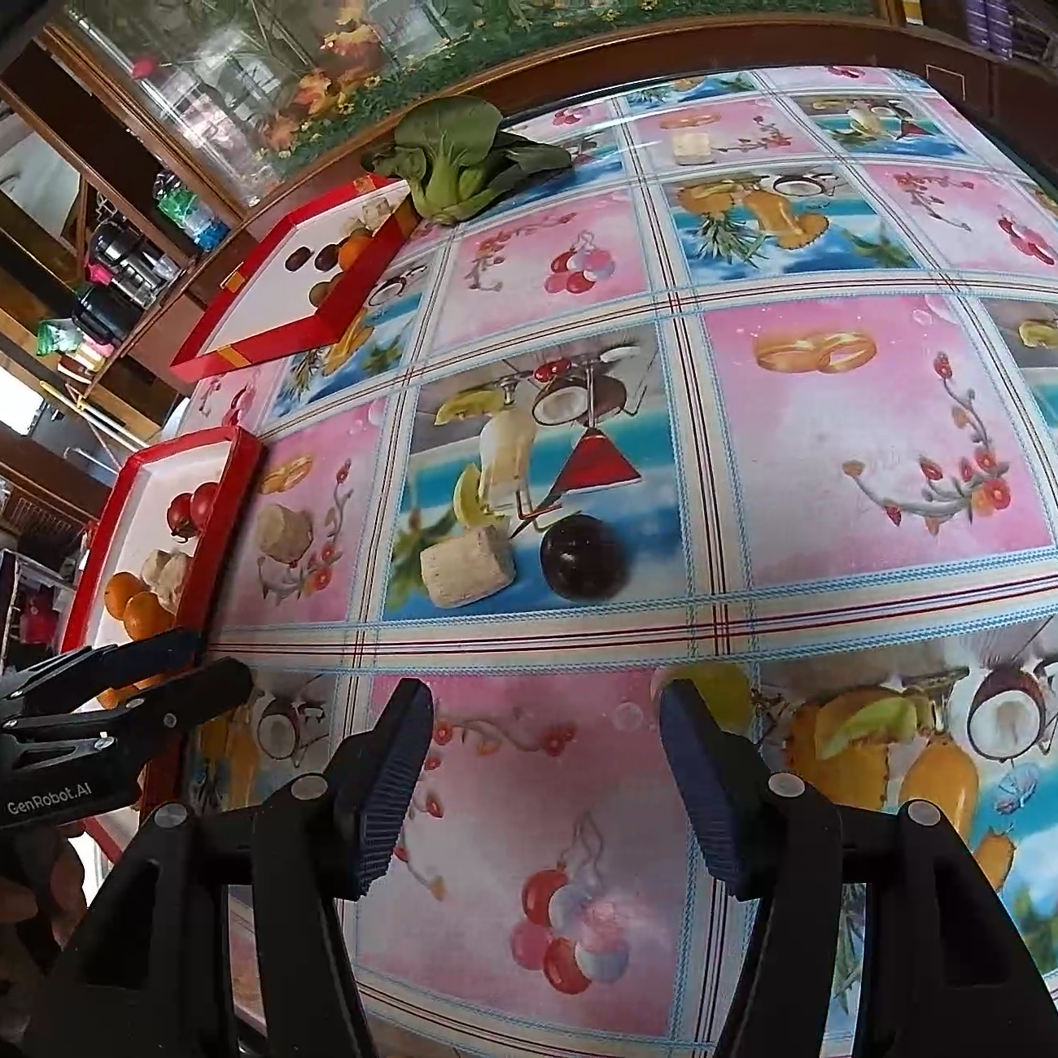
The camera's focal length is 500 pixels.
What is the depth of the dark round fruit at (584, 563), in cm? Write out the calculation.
Real size ≈ 2.7 cm
Endpoints: (584, 514), (584, 601)
Size in the image = 601 − 514 = 87 px
Distance = focal length × real size / size in the image = 500 × 2.7 / 87 = 15.5 cm
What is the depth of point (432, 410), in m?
0.24
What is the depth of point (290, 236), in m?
0.48
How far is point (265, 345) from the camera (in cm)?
32.6
